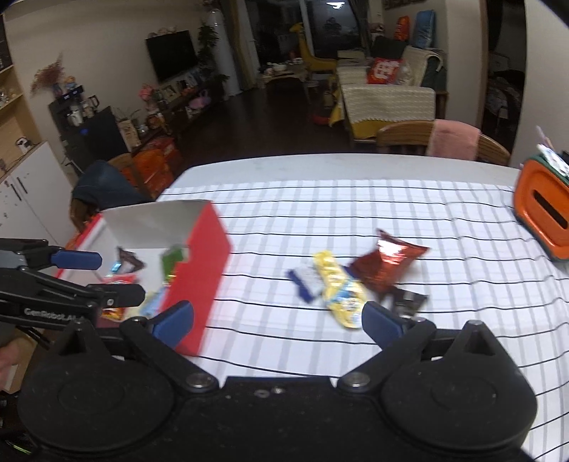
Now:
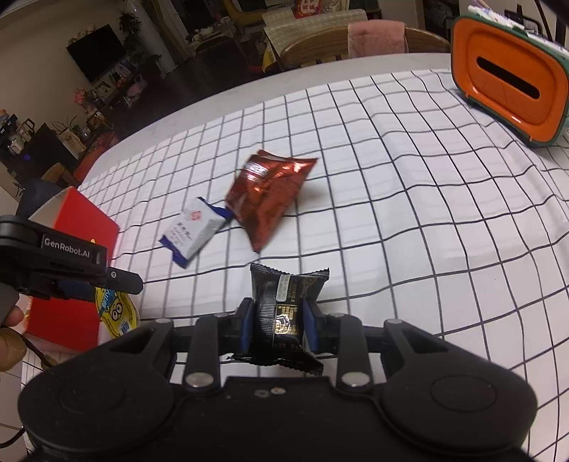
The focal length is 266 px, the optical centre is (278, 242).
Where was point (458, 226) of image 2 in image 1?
[499, 310]
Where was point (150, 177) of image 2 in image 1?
[265, 212]
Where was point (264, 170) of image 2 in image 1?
[395, 249]
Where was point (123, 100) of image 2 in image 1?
[185, 109]
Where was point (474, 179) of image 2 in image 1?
[513, 280]
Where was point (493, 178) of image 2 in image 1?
[524, 282]
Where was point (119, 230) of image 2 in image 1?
[231, 251]
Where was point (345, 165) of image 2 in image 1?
[434, 254]
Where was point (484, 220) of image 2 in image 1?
[514, 309]
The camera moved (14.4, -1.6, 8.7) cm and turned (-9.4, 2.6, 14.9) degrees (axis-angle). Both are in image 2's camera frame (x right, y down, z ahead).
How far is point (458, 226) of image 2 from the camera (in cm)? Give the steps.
In image 1: (499, 310)
Lens distortion: too large to triangulate
Depth ≈ 20.5 cm
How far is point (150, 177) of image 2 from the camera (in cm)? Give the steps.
In image 1: (265, 212)
Lens distortion: too large to triangulate
Depth ≈ 40.7 cm
